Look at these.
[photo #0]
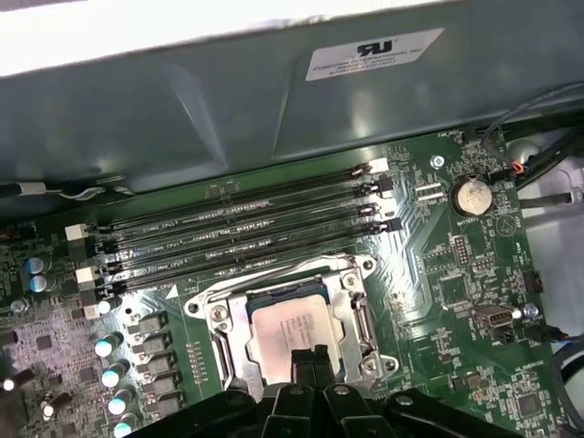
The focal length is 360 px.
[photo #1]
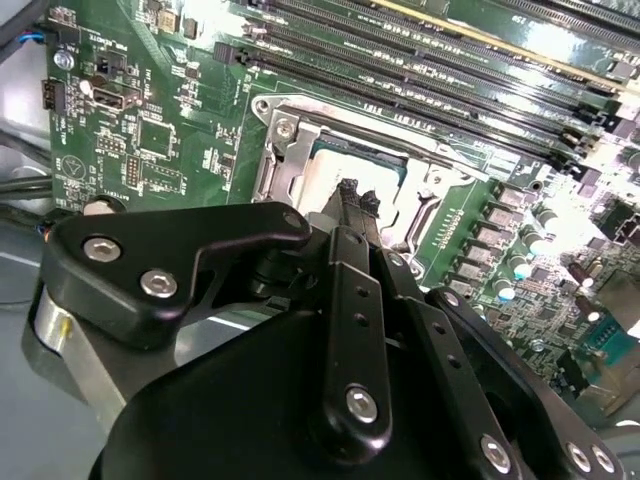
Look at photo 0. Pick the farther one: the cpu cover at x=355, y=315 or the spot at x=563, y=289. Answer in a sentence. Comparing the spot at x=563, y=289 and the cpu cover at x=355, y=315, the more distant object is the spot at x=563, y=289.
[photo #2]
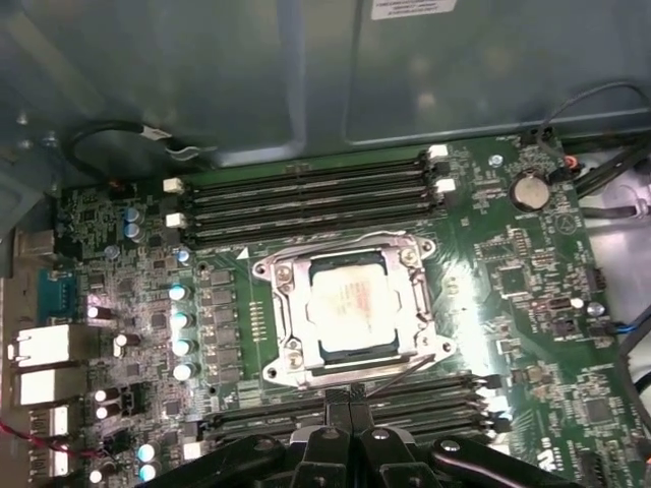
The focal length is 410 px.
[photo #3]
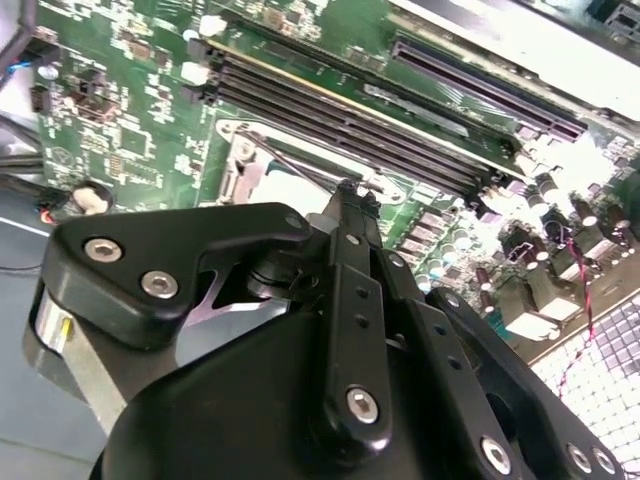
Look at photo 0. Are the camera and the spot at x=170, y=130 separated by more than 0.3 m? no
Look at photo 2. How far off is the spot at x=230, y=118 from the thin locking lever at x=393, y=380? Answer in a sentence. Taking depth into account, the thin locking lever at x=393, y=380 and the spot at x=230, y=118 are 0.157 m apart.
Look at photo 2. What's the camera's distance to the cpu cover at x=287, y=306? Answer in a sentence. From where the picture was taken, the cpu cover at x=287, y=306 is about 0.215 m away.
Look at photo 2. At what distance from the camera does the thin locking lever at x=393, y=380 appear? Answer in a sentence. The range from the camera to the thin locking lever at x=393, y=380 is 0.211 m.
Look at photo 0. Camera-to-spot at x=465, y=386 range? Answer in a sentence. The spot at x=465, y=386 appears at a camera distance of 0.200 m.
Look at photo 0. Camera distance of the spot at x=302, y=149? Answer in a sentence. The estimated depth of the spot at x=302, y=149 from the camera is 0.175 m.
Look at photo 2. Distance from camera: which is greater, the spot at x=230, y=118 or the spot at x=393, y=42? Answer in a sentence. Checking the spot at x=230, y=118 against the spot at x=393, y=42, the farther from the camera turns out to be the spot at x=230, y=118.
